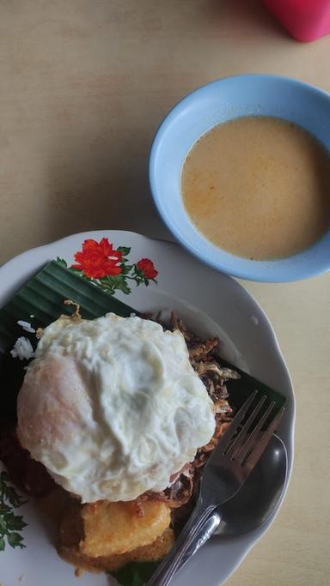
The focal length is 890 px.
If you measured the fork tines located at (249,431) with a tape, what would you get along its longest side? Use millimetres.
About 44 millimetres.
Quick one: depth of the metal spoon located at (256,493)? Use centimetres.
I'd say 54.7 centimetres.
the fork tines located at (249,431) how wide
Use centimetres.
About 2.5 centimetres.
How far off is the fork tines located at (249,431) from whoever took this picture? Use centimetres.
The depth is 55.8 centimetres.
